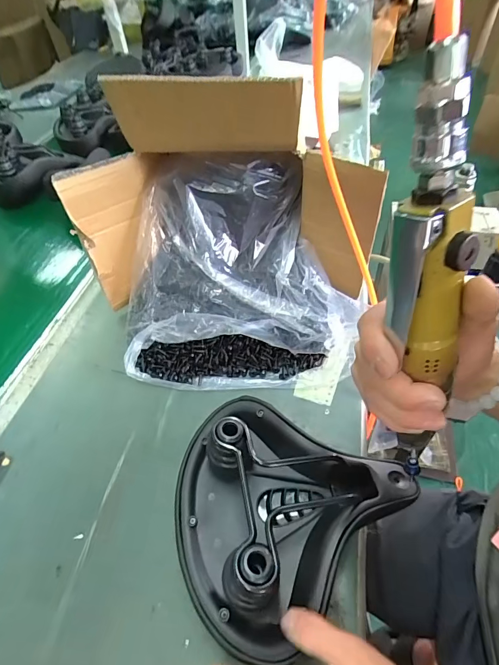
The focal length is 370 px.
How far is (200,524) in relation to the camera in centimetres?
38.1

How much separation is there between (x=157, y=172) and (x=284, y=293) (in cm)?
26.5

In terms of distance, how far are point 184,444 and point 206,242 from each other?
0.292 meters

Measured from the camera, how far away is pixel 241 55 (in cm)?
149.8

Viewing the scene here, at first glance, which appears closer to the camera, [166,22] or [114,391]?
[114,391]

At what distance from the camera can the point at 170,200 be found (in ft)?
1.785

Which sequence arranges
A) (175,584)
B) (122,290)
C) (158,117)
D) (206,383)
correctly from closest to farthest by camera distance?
(175,584), (158,117), (206,383), (122,290)

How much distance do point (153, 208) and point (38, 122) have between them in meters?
1.269

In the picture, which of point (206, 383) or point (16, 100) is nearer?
point (206, 383)

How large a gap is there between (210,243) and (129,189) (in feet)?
0.474

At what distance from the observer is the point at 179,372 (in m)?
0.563

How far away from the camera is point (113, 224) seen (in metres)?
0.562

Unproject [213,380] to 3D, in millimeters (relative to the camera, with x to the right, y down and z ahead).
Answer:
(-54, 71, 555)

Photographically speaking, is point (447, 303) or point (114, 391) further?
point (114, 391)

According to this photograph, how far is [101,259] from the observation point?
0.586 m

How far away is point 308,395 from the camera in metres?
0.530

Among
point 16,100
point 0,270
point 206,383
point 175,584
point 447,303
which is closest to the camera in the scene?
point 447,303

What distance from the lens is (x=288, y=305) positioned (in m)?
0.557

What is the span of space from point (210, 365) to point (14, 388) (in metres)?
0.304

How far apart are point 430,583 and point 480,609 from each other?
59 mm

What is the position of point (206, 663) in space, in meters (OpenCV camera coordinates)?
(-0.041, 0.315, 0.351)

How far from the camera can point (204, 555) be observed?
36.2cm

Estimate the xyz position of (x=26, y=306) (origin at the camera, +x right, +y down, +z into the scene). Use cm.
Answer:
(-71.7, -8.5, 119.0)
